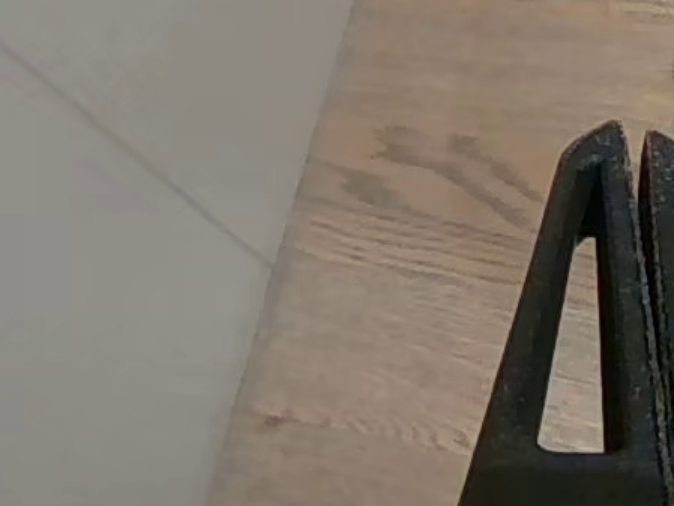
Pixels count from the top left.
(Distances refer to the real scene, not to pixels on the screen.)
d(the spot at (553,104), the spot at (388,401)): 31.4 centimetres
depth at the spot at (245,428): 90.3 centimetres
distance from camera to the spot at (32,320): 59.9 centimetres
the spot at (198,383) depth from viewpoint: 82.6 centimetres
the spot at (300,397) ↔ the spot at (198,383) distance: 10.7 centimetres
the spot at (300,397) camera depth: 89.7 centimetres
